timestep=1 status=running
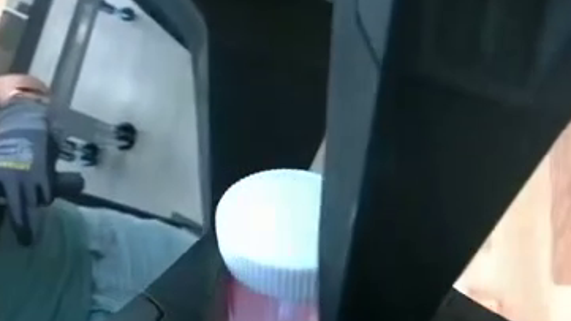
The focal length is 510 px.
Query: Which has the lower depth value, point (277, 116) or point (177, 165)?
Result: Point (277, 116)
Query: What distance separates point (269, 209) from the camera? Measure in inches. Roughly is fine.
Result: 3 in
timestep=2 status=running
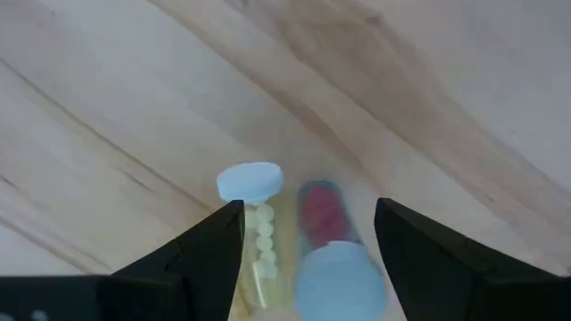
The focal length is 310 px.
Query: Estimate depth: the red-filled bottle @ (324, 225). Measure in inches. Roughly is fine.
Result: 4 in
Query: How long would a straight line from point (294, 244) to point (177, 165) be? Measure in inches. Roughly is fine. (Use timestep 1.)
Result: 102 in
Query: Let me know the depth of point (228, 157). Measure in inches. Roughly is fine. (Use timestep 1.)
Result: 4 in
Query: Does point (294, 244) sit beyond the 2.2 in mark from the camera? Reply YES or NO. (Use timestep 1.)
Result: YES
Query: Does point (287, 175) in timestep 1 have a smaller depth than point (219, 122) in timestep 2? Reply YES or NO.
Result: YES
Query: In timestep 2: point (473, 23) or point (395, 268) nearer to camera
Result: Point (395, 268)
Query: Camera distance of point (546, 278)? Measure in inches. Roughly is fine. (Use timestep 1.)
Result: 15 in
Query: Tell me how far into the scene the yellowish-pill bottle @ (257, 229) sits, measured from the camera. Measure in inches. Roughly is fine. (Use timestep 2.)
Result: 6 in
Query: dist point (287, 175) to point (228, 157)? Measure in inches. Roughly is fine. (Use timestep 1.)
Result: 1 in
